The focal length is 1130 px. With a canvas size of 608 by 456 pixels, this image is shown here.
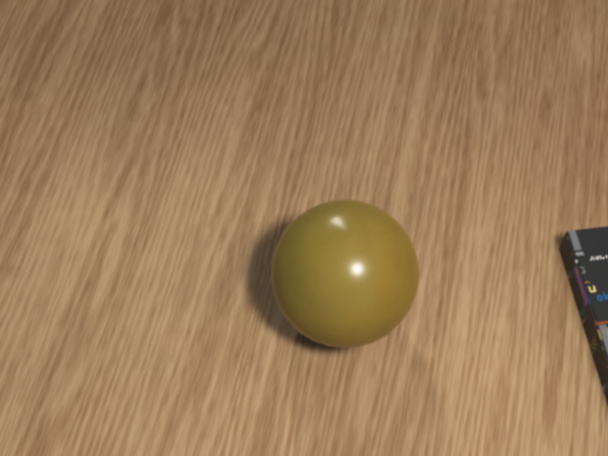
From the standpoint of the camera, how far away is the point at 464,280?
566mm

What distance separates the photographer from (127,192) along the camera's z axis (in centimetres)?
58.9

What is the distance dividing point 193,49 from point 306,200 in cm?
12.1

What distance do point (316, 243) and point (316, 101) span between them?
148 millimetres

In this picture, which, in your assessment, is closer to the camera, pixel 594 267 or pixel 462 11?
pixel 594 267

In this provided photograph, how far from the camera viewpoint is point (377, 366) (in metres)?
0.539

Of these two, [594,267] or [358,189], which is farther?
[358,189]

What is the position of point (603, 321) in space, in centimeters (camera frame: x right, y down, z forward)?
(14.2, 4.4, 53.5)

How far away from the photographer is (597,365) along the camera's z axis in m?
0.539

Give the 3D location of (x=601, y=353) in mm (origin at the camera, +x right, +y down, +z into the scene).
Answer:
(140, 59, 532)

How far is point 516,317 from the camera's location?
0.555 m

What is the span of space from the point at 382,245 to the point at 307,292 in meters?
0.039

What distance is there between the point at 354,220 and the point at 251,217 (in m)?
0.094

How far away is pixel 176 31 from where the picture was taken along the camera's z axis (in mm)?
650

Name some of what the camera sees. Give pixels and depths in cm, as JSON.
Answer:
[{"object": "ball", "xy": [345, 273], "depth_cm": 49.2}]

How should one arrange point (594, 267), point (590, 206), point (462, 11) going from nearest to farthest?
point (594, 267), point (590, 206), point (462, 11)

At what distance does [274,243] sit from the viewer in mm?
574

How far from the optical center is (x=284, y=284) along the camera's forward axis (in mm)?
506
